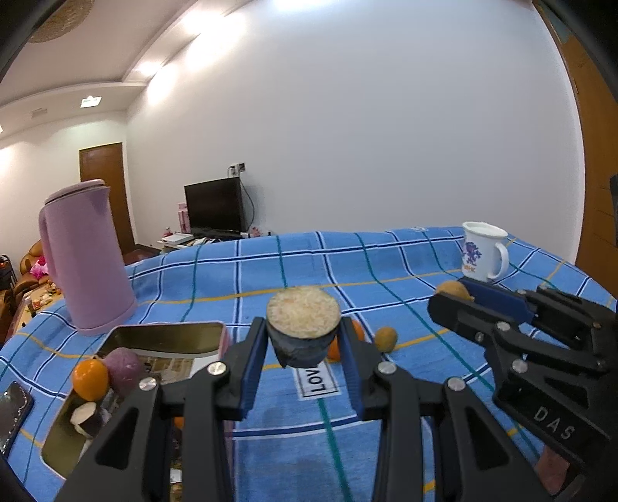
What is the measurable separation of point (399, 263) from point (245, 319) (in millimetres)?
295

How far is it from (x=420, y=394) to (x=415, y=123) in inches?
56.34

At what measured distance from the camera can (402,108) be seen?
3.459 ft

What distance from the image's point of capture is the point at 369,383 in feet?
0.237

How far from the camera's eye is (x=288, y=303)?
4.51 inches

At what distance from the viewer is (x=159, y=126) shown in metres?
2.243

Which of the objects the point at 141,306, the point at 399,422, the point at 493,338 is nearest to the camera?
the point at 399,422

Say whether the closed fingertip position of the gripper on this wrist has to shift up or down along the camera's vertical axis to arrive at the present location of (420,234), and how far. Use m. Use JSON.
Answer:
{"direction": "up", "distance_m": 0.098}

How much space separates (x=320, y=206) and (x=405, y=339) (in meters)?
1.388

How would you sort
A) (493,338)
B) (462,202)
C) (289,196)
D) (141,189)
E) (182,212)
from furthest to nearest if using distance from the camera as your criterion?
(141,189) > (182,212) > (289,196) > (462,202) > (493,338)

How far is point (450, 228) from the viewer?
1.579 ft

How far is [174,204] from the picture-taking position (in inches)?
97.28

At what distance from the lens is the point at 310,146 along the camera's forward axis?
56.44 inches

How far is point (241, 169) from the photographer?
1779mm

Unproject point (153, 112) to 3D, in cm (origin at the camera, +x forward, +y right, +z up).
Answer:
(224.2, -203.7, 207.8)

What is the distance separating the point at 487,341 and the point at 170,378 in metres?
0.267

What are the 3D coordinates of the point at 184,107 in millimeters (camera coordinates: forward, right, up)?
(1908, -1278, 1705)

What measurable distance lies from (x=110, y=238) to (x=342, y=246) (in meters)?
0.409

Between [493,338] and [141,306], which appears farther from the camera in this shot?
[141,306]

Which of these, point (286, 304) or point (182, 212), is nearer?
point (286, 304)

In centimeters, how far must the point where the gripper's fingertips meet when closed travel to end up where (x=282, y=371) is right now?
11.3

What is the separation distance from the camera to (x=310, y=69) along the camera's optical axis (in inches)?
47.52

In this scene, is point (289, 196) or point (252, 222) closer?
point (289, 196)

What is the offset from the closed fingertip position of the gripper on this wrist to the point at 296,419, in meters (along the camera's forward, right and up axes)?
(0.032, -0.005, -0.092)

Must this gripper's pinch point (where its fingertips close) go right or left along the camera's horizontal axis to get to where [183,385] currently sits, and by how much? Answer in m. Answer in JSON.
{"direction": "left", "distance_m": 0.043}

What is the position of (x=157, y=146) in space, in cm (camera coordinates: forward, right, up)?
(238.3, -190.8, 153.7)

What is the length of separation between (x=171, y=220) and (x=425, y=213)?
2762 millimetres
